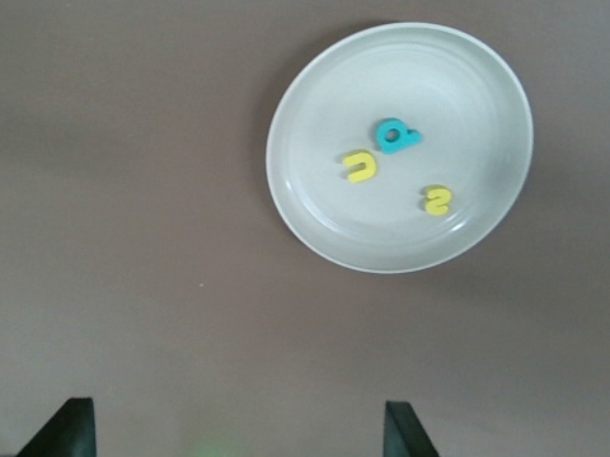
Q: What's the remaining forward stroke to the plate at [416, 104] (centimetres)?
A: 22.3
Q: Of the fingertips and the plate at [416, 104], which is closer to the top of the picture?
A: the plate at [416, 104]
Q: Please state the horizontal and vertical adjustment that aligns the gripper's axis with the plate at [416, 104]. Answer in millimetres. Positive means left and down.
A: [-119, -132]
